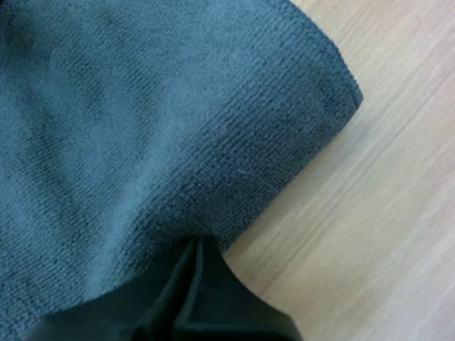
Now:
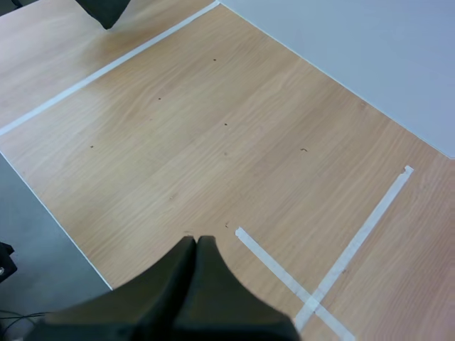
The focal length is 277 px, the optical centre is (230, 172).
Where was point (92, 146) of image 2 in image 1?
out of view
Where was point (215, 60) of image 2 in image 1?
out of view
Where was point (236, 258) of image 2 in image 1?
out of view
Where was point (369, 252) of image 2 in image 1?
out of view
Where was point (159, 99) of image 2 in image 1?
out of view
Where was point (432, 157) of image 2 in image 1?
out of view
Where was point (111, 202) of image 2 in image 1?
out of view
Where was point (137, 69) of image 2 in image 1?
out of view
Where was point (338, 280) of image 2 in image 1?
out of view
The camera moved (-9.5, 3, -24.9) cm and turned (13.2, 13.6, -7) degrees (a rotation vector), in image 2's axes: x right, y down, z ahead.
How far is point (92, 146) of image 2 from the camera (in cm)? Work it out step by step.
Match in image 1: out of view, so can't triangulate
Depth ≈ 37.6 cm
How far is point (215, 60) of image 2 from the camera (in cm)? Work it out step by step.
Match in image 1: out of view, so can't triangulate
Depth ≈ 46.2 cm
